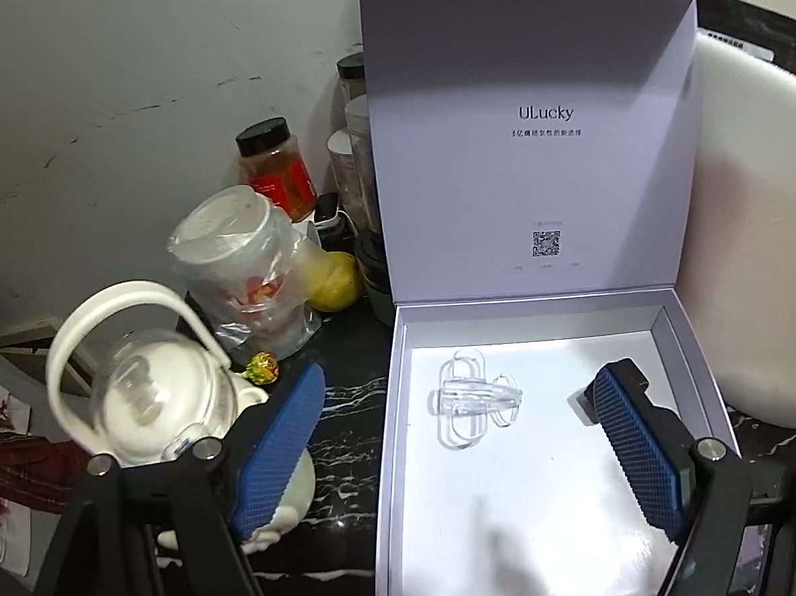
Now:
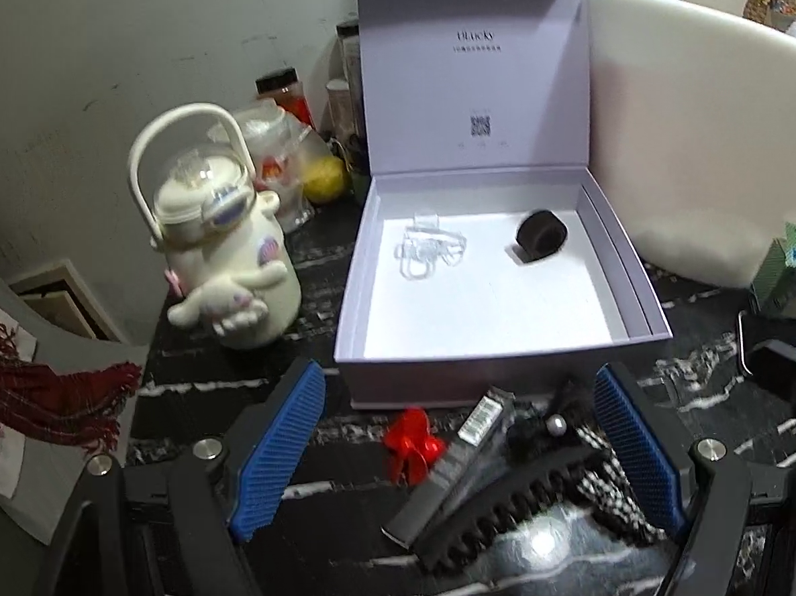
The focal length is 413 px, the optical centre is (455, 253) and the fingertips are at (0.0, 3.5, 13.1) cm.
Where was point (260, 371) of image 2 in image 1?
[278, 563]
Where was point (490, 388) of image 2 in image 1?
out of view
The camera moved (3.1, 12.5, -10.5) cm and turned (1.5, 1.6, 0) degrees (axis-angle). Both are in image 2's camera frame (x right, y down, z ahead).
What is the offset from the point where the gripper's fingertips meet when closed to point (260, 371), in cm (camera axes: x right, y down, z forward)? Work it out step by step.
In image 1: (278, 563)
Lens distortion: too large to triangulate
Depth ≈ 30.4 cm
Right of the camera ≈ -16.1 cm
Down from the camera ≈ 9.7 cm
Offset = (right, down, depth) − fingertips = (-16.1, 9.7, 30.4) − (0.0, 3.5, 13.1) = (-16.1, 6.2, 17.3) cm
Between the fingers? no
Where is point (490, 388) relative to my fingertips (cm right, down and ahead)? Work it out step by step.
In image 1: out of view, so can't triangulate
Depth ≈ 26.9 cm
Right of the camera ≈ 2.4 cm
Down from the camera ≈ 9.1 cm
Offset = (right, down, depth) − fingertips = (2.4, 9.1, 26.9) − (0.0, 3.5, 13.1) = (2.4, 5.6, 13.8) cm
Between the fingers? no
